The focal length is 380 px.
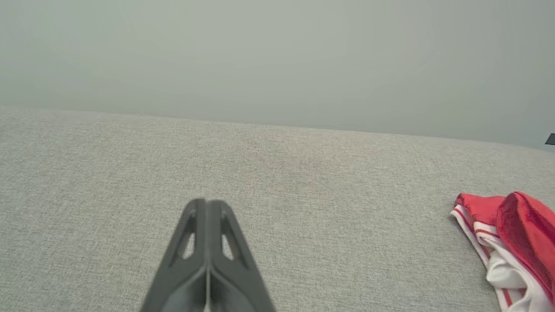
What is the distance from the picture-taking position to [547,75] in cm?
62.3

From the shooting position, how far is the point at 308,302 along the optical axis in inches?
9.67

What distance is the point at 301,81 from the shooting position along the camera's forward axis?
2.094 feet

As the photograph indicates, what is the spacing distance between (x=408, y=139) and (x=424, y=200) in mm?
142

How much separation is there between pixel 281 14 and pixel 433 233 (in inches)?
15.59

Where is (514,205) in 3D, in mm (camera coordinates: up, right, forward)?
(-36, 163, 300)

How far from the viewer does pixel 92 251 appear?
0.250 meters

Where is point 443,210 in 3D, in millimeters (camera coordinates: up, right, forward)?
(-47, 137, 352)

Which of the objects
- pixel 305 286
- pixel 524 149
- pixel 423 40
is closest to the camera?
pixel 305 286

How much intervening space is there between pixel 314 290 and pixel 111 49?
0.557 metres

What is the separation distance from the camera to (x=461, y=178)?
1.327 feet

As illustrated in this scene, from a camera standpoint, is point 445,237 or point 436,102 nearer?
point 445,237

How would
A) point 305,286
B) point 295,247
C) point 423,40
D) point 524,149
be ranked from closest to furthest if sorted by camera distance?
1. point 305,286
2. point 295,247
3. point 524,149
4. point 423,40

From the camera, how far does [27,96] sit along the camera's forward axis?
684 mm

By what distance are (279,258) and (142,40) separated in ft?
1.611

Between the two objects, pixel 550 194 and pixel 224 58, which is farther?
pixel 224 58

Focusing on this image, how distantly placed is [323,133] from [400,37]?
22.5 cm

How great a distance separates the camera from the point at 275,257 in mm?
273

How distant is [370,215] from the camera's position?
1.084ft

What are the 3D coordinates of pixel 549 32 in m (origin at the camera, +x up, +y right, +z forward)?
(0.166, 0.361, 0.590)

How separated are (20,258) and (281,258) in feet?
0.619

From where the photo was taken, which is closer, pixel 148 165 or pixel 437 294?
pixel 437 294

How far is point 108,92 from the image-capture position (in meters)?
0.668
